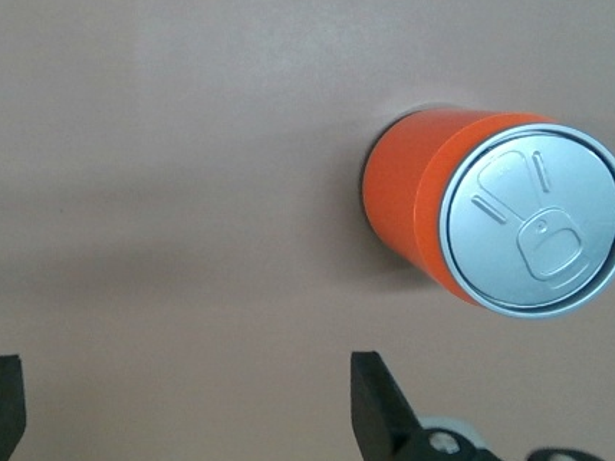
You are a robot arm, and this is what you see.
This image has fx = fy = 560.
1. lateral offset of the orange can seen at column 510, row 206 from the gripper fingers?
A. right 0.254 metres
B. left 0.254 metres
A.
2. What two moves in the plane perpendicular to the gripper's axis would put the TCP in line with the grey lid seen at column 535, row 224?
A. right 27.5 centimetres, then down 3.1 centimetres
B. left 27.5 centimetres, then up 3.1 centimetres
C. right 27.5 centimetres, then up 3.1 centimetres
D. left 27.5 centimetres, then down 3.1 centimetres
A.
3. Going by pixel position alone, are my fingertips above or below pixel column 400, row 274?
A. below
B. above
A.
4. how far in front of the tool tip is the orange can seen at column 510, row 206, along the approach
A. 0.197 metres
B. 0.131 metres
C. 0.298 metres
C.
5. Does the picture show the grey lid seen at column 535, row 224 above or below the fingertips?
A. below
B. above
B.
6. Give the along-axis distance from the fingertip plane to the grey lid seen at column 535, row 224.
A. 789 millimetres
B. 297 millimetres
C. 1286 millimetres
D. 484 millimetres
B.
